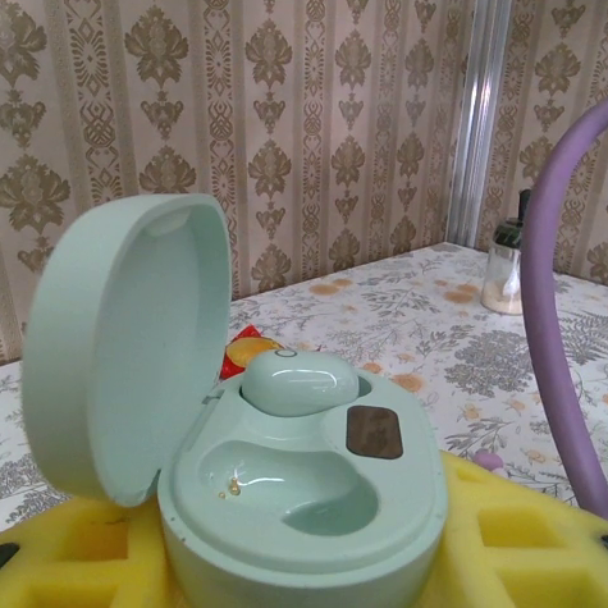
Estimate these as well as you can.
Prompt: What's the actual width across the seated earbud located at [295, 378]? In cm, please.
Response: about 1 cm

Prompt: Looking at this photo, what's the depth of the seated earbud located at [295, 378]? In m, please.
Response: about 0.09 m

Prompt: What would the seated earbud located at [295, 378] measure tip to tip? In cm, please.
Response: about 2 cm

